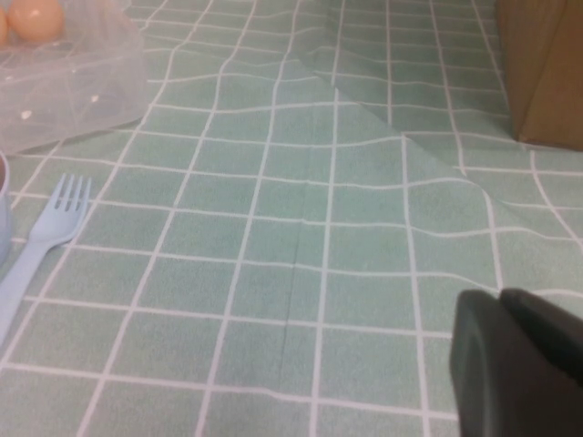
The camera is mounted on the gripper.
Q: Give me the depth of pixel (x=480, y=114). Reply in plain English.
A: Roughly 0.428m.
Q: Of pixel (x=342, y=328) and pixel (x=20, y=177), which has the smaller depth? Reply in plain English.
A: Pretty sure it's pixel (x=342, y=328).
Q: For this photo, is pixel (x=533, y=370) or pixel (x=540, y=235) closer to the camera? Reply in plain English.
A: Pixel (x=533, y=370), it seems.
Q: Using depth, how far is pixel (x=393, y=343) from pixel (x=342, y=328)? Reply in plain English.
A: Roughly 0.025m in a straight line.
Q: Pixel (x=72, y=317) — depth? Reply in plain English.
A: Approximately 0.272m.
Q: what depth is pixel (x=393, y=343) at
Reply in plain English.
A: It's 0.261m away.
